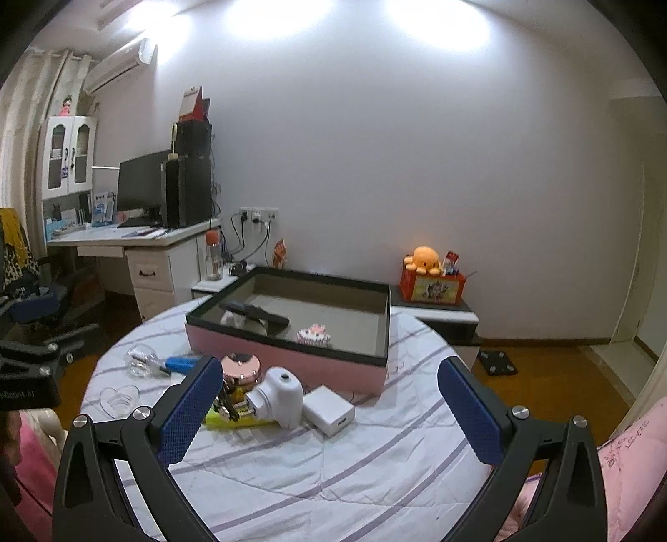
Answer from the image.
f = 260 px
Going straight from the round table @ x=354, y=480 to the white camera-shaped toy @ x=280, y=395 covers 10.6cm.
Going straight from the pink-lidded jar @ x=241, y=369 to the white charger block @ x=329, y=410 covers 10.0cm.
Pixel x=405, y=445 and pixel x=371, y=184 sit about 127.5cm from each other.
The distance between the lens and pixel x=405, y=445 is 21.2cm.
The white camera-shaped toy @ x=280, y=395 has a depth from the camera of 22.3cm.
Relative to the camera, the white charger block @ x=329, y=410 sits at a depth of 23.9cm.
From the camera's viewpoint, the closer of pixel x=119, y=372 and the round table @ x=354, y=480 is the round table @ x=354, y=480.
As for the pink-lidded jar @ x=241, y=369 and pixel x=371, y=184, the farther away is pixel x=371, y=184.
